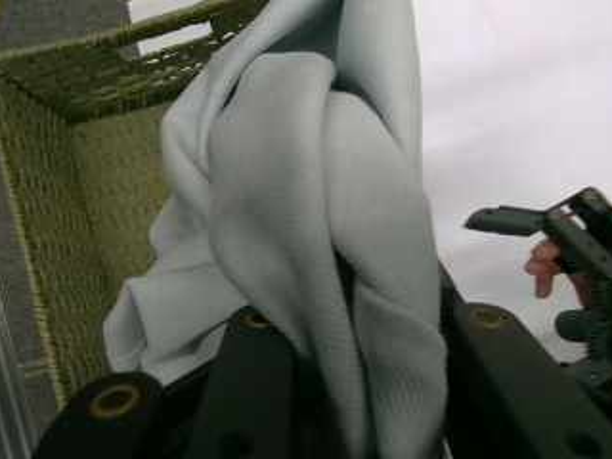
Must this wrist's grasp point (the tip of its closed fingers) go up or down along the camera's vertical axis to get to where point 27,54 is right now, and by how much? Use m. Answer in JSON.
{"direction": "up", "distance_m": 0.136}

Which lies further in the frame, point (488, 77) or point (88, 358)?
point (488, 77)

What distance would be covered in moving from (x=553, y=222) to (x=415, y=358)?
209 millimetres

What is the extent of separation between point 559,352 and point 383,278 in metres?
0.430

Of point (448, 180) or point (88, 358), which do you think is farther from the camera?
point (448, 180)

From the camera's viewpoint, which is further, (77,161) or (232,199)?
(77,161)

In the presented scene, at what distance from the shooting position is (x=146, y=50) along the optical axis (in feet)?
1.346

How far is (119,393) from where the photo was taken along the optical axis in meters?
0.062

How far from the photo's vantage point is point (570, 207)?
9.67 inches

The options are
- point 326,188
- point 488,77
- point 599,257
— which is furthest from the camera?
point 488,77

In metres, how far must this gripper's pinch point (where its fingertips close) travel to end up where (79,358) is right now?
0.286

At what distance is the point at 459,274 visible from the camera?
0.412m

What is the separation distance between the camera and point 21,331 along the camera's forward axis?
105.7 cm

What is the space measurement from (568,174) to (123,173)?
447 mm

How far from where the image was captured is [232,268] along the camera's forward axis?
81 mm

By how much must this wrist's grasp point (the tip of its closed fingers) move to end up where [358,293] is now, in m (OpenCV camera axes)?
(-0.002, 0.004, -0.042)

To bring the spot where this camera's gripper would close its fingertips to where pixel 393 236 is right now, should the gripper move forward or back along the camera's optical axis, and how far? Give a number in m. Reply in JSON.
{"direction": "back", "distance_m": 0.041}

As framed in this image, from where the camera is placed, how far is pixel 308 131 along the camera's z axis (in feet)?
0.241

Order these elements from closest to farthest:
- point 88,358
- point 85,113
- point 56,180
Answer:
point 88,358 → point 56,180 → point 85,113

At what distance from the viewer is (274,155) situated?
0.245 feet

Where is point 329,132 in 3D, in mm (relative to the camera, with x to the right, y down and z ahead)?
(4, -18, 77)

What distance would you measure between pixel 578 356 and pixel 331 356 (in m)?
0.444

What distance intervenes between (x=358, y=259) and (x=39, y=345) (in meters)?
1.240

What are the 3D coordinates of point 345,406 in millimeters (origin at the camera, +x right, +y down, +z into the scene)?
(7, 30, 69)

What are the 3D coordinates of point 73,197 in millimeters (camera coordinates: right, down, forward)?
(-213, -29, 377)

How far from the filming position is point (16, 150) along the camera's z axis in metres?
0.306

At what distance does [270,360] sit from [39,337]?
1.224 metres
